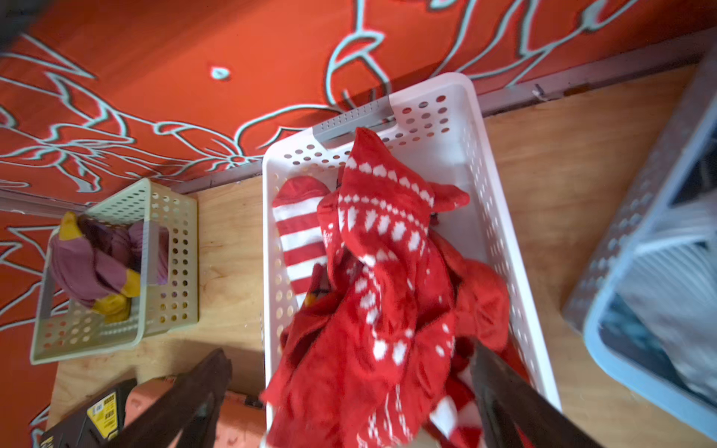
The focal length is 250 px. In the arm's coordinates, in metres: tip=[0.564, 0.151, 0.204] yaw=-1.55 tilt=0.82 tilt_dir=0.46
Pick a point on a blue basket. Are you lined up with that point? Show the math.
Blue basket: at (637, 232)
Spot straight below the gripper: (405, 330)
Gap right in the picture ≈ 0.130 m
Gap up in the picture ≈ 0.054 m
Picture right, in the arm's axes = (cos(yaw), sin(yaw)) = (cos(-1.55), sin(-1.55)) = (0.021, -1.000)
Picture up, in the arm's axes = (-sin(yaw), cos(yaw)) = (1.000, 0.021)
Move = gap right · picture right + gap up · picture up = 0.130 · (0.021, -1.000) + 0.054 · (1.000, 0.021) = (0.057, -0.129) m
Target = tip + move = (0.564, 0.151) + (0.057, -0.129) = (0.621, 0.022) m
Distance to move = √(0.057² + (-0.129)²) = 0.141 m
Lined up (within 0.02 m)? 0.141 ≥ 0.02, so no
